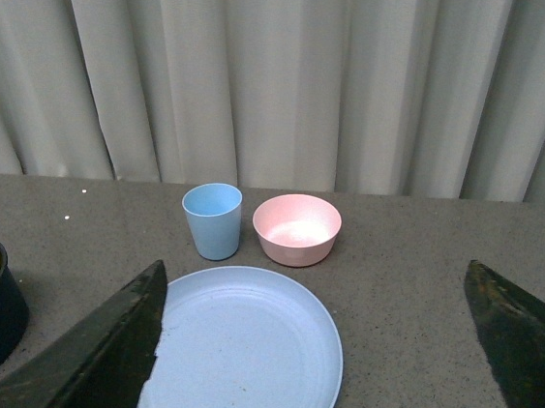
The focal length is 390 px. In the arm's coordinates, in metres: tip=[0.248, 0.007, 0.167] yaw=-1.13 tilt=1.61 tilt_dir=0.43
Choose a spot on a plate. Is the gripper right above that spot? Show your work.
Plate: pixel (247, 344)
Where the gripper would land: below the picture
Offset right in the picture ~ -0.044 m
Offset up in the picture ~ 0.194 m
Picture right, in the arm's axes = (cos(yaw), sin(yaw)) = (cos(-1.13), sin(-1.13)) = (0.427, -0.904)
Picture up, in the arm's axes = (-sin(yaw), cos(yaw)) = (0.904, 0.427)
Move = offset right * picture right + offset up * picture up = -0.044 * (0.427, -0.904) + 0.194 * (0.904, 0.427) = (0.157, 0.123) m
New position = tip + move = (0.248, 0.007) + (0.157, 0.123) = (0.405, 0.130) m
Distance to move = sqrt(0.157**2 + 0.123**2) = 0.199 m
Lined up (within 0.02 m)? 0.199 >= 0.02, so no
